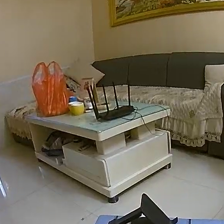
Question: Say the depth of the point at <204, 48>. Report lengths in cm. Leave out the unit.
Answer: 247

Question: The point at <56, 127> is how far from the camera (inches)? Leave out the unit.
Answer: 65

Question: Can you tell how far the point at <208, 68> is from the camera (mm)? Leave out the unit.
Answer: 2183

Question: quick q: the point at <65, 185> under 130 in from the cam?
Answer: Yes

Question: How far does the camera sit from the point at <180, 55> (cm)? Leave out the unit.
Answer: 253

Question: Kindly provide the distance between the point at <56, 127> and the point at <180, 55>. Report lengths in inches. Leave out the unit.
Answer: 62

